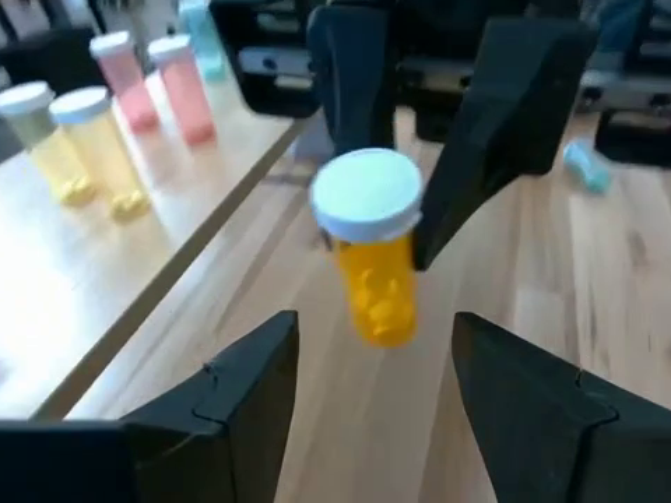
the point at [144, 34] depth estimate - 407.2 centimetres.
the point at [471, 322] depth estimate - 9.8 centimetres.
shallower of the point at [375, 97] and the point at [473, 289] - The point at [375, 97].
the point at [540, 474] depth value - 7.0 centimetres.
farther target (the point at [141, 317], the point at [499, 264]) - The point at [499, 264].
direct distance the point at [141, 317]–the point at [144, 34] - 464.8 centimetres.
